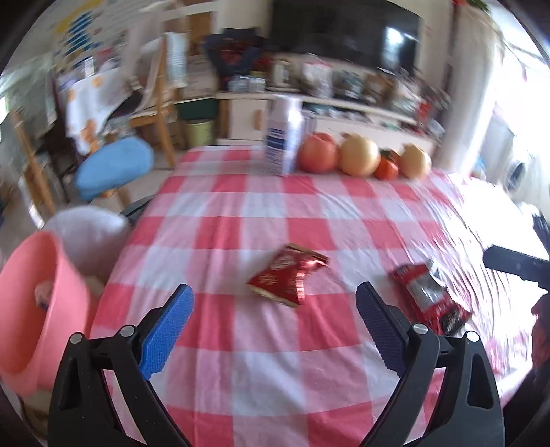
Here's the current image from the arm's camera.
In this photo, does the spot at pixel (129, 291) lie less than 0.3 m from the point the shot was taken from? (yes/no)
Yes.

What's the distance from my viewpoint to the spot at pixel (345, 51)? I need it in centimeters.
108.8 cm.

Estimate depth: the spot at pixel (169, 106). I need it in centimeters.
112.0 cm.

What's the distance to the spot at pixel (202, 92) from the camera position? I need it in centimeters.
117.3 cm.

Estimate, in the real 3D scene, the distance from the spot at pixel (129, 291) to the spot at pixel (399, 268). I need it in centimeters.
29.9 cm.

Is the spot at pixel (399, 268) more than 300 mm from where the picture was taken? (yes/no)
No.

